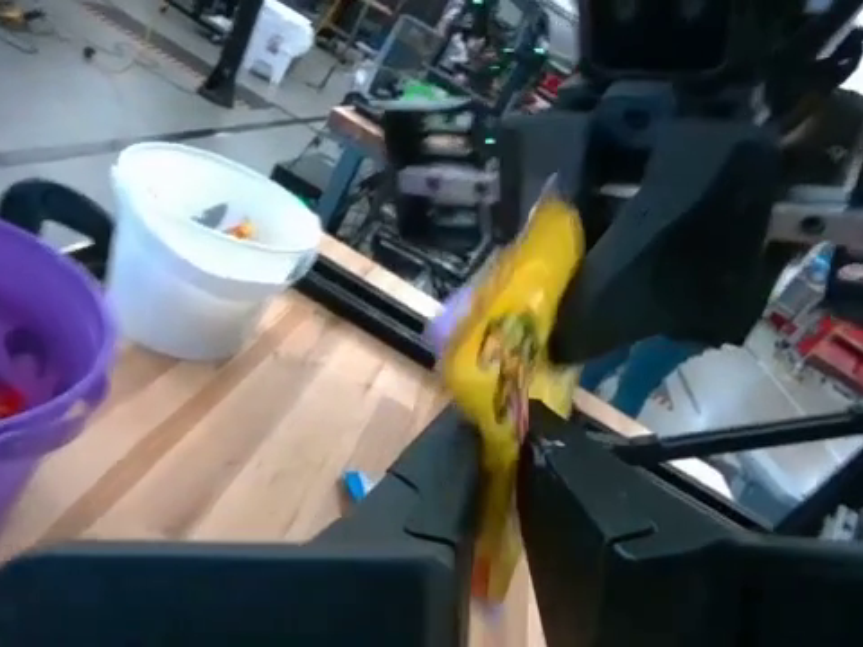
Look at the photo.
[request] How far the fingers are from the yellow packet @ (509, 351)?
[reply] 21 mm
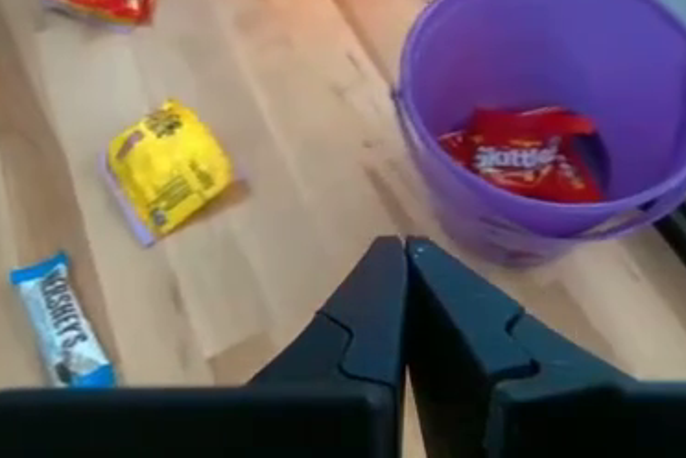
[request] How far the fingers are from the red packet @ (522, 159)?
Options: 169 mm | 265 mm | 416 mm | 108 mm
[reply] 265 mm
